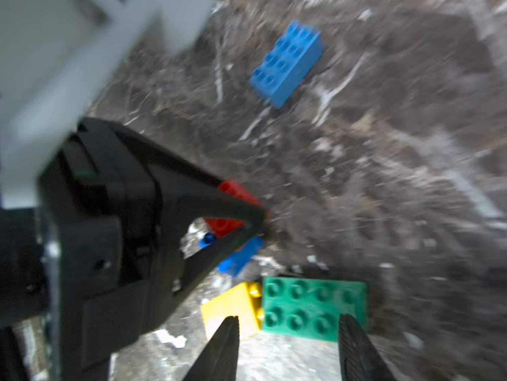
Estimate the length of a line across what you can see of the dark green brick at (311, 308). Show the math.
Physical span ≈ 6.5 cm
Edge pixels: (262, 306), (366, 312)
Apparent span = sqrt((366 - 262)^2 + (312 - 306)^2) = 104 px
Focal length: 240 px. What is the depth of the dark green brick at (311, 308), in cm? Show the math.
Depth = focal length * physical span / apparent span = 240 * 6.5 / 104 = 15.0 cm
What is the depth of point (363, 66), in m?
0.200
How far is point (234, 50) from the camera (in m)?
0.262
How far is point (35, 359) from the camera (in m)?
0.241
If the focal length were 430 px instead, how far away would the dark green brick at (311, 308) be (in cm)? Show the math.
Depth = focal length * physical span / apparent span = 430 * 6.5 / 104 = 26.9 cm
